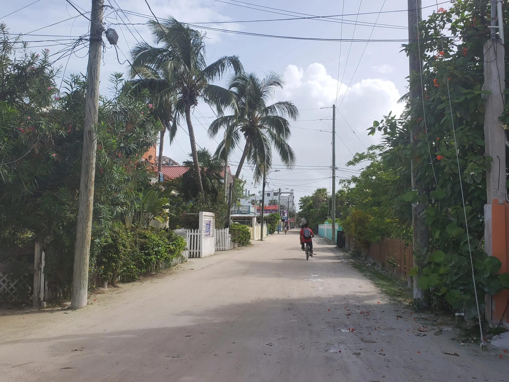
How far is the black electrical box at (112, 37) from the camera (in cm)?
848.4
